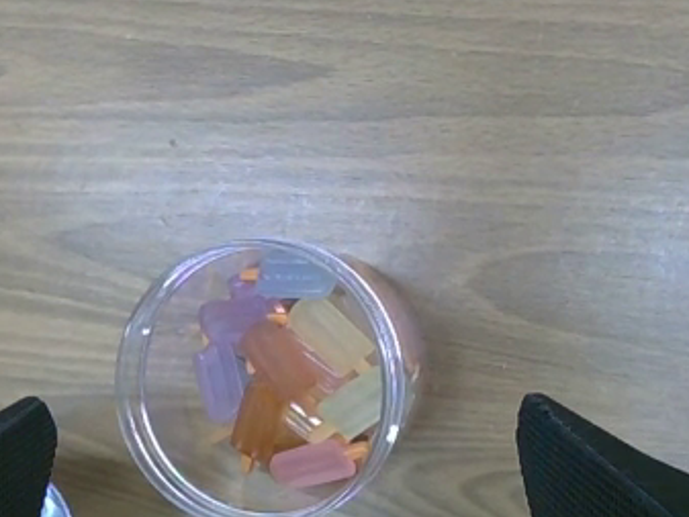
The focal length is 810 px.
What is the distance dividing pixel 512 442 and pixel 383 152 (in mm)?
107

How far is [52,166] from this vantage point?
31.0cm

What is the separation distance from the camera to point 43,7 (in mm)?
315

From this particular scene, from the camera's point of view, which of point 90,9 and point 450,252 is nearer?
point 450,252

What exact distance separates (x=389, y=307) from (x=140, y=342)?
0.078 meters

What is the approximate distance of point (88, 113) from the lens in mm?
307

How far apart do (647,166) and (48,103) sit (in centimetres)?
22.0

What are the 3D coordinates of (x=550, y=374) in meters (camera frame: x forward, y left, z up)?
(0.261, -0.067, -0.038)

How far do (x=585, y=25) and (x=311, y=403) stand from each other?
0.150 metres

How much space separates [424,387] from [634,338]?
0.068m

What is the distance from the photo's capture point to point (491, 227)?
0.268m

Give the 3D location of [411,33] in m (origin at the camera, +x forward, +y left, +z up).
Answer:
(0.279, -0.023, 0.076)

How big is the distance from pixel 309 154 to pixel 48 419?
0.532 feet

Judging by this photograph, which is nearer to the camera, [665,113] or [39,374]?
[665,113]

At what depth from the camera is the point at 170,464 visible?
237mm

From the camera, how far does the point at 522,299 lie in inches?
10.42

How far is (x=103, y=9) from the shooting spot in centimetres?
30.9

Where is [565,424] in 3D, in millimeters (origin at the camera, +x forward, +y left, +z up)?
(125, -34, -26)

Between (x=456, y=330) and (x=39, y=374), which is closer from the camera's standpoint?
(x=456, y=330)

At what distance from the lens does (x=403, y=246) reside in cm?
27.5

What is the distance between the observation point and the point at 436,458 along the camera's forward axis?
268 mm
